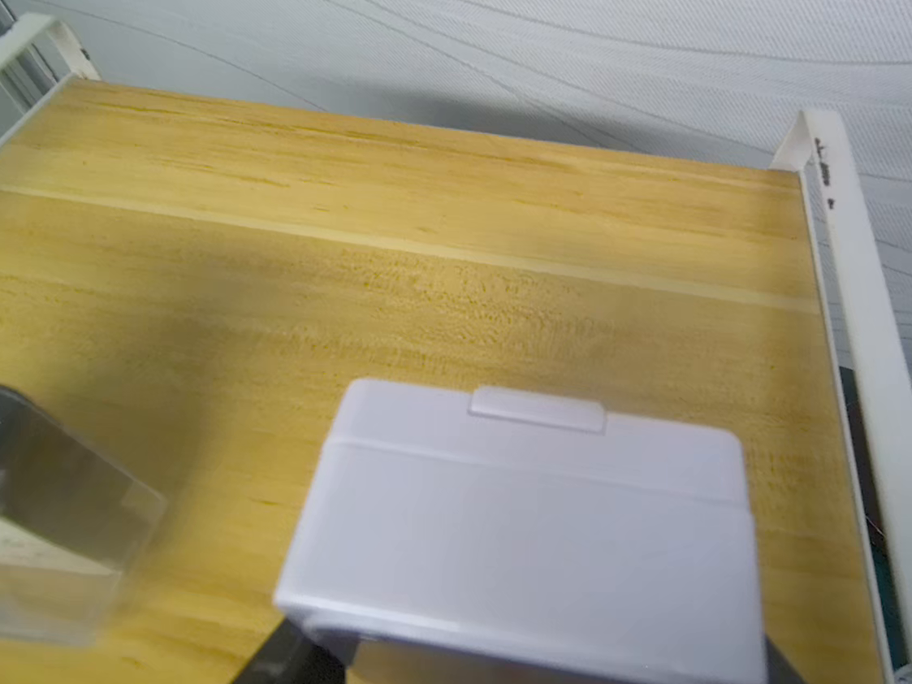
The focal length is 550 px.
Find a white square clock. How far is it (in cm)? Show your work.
Location: (524, 538)
Edge pixels: (302, 509), (761, 602)
Size in pixels = sqrt((761 - 302)^2 + (602 - 509)^2) = 468 px
Physical size ≈ 6.1 cm
Depth = focal length * physical size / size in pixels = 550 * 6.1 / 468 = 7.2 cm
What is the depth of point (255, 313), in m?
0.160
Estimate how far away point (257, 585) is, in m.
0.121
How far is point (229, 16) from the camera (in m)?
0.449
